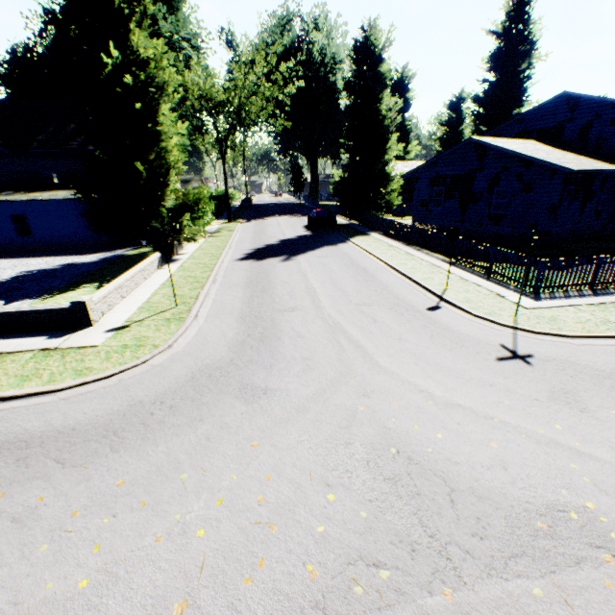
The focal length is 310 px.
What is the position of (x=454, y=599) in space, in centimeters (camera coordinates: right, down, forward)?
(153, 304, 321)

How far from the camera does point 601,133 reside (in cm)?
2266

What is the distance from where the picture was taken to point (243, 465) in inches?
188

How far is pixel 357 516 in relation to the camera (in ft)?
13.2

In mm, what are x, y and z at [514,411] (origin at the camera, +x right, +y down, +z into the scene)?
(3867, 1947, 5742)

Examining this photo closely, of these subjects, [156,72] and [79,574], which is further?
[156,72]

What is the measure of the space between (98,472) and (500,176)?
24.5m

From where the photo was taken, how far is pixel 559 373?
22.4ft

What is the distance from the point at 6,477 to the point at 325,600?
5007 mm

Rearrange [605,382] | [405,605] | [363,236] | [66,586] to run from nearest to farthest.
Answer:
[405,605] < [66,586] < [605,382] < [363,236]

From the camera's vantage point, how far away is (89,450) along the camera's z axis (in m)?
5.12

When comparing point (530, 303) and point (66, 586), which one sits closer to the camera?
point (66, 586)

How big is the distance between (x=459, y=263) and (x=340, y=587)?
1524cm

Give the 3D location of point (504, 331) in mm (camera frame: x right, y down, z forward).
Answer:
(5644, 673, 8789)

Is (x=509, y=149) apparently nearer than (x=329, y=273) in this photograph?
No

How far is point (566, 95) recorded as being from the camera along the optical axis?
24.0m

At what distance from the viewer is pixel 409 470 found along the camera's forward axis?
4.64m

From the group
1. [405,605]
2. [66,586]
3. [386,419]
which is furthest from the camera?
[386,419]

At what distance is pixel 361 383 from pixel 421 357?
6.26 feet

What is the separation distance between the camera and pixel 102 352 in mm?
8008

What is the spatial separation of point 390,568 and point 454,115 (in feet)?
213

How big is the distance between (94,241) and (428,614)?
26.8 m

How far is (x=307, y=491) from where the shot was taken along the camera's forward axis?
4355 mm
